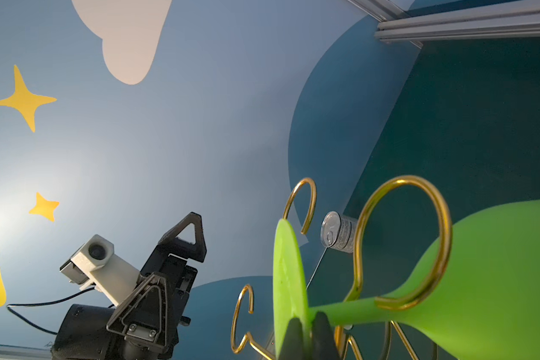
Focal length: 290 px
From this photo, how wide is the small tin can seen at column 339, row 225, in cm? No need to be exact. 8 cm
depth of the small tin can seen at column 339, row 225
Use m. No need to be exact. 0.61 m
